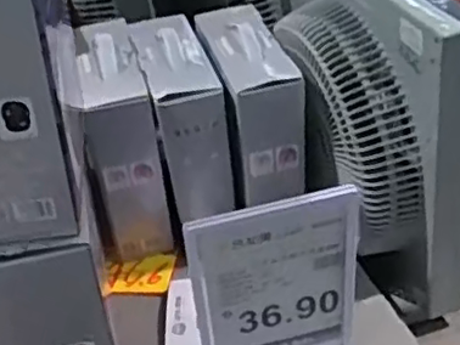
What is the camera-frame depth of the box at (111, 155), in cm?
90.6
